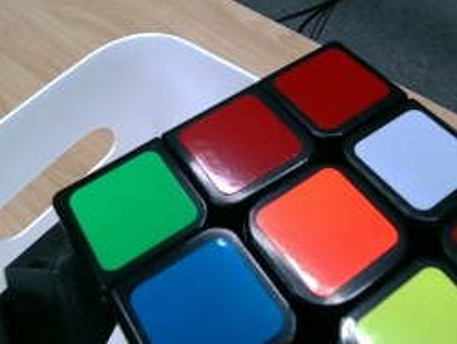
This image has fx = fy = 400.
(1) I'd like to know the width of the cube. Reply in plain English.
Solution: Approximately 22 millimetres.
